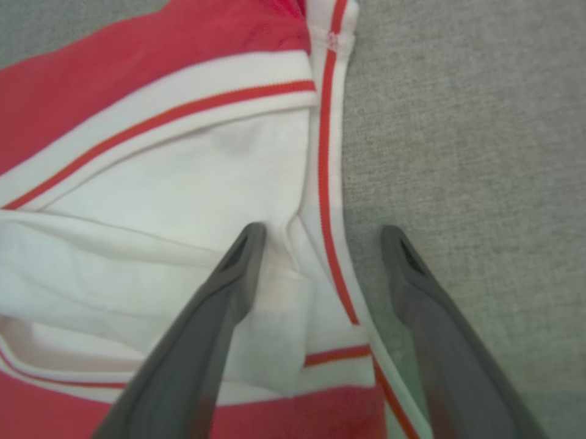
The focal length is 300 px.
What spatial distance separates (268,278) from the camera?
0.337 feet

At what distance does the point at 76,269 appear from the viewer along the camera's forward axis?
4.42 inches

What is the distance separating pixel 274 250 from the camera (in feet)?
0.34

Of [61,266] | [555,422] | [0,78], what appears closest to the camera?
[555,422]

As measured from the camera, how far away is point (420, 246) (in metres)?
0.09

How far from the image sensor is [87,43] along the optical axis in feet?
0.40

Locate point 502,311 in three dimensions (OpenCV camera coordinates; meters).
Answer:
(0.065, 0.029, 0.086)

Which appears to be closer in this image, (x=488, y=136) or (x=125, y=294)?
(x=488, y=136)

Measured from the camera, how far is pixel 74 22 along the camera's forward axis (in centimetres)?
13.4

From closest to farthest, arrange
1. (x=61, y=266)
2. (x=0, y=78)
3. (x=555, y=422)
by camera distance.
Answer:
(x=555, y=422), (x=61, y=266), (x=0, y=78)

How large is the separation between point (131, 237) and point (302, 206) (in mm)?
64

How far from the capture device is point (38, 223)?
0.393 feet

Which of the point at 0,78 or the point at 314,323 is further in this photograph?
the point at 0,78

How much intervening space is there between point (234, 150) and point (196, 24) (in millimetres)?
46

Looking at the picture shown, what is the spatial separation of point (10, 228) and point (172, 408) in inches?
4.33

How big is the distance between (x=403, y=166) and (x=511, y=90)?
0.04 m

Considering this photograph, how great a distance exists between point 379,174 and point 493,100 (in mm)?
43

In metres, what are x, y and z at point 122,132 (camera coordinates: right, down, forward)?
(-0.060, -0.031, 0.111)

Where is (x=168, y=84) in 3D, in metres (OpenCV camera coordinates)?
(-0.042, -0.046, 0.105)

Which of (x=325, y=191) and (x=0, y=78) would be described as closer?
(x=325, y=191)

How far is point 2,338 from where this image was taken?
0.401 feet

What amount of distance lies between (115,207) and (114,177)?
0.037 feet

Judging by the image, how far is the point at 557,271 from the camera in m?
0.08
